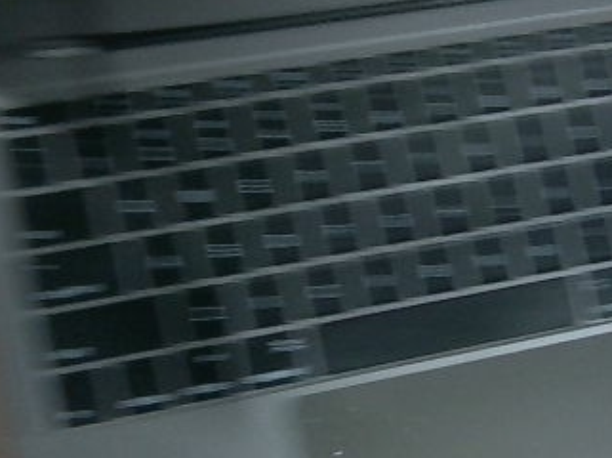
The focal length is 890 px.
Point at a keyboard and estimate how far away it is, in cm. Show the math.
Pixel: (231, 235)
Edge pixels: (387, 53), (443, 352)
Size in pixels = sqrt((443 - 387)^2 + (352 - 53)^2) = 304 px
Physical size: about 10.4 cm
Distance = focal length * physical size / size in pixels = 890 * 10.4 / 304 = 30.4 cm
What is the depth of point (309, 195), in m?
0.30
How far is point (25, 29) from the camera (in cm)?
24.6
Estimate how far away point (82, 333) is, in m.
0.29
